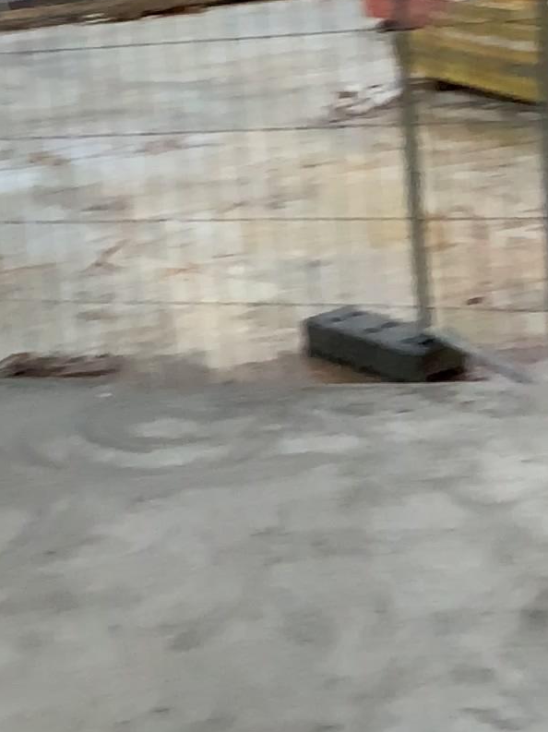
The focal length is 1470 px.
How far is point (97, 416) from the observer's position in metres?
4.62

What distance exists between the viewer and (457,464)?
3895mm

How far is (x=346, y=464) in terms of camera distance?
3987 mm

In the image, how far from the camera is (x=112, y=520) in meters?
3.77

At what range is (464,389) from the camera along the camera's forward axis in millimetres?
4527

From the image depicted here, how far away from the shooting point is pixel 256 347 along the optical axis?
486 cm

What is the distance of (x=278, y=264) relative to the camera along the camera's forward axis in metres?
4.88
